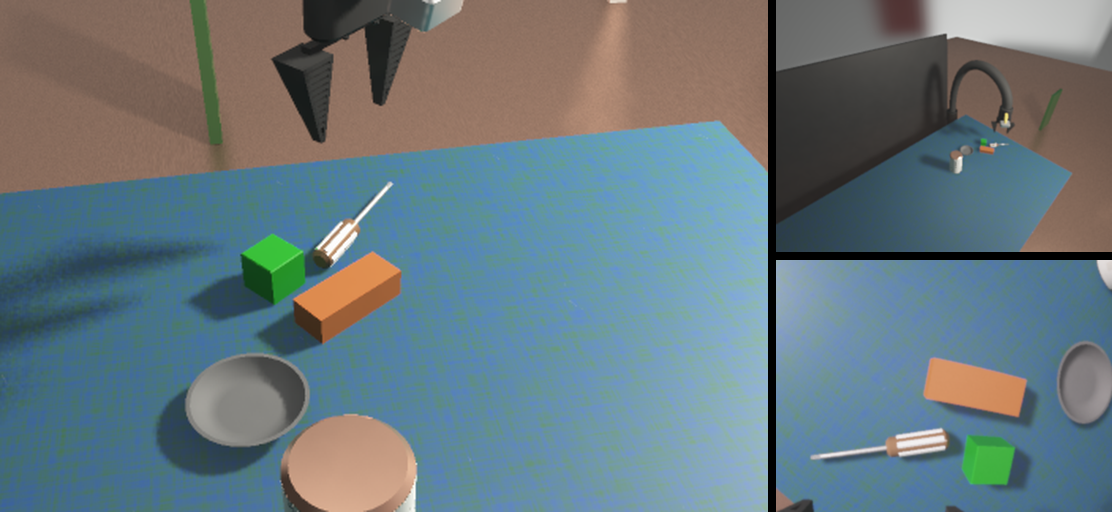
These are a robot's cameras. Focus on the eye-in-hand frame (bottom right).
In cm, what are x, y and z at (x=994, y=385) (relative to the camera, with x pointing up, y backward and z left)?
(0.1, -21.0, -4.3)

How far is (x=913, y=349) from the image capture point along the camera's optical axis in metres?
0.220

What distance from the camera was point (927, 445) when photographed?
0.210m

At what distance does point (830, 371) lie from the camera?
0.684 feet

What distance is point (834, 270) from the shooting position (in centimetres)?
20.2

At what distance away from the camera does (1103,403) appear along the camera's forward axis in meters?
0.247

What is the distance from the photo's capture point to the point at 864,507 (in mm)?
224

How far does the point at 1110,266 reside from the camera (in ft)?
0.736

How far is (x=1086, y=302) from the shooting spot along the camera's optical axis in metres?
0.248

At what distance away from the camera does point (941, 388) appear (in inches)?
7.98
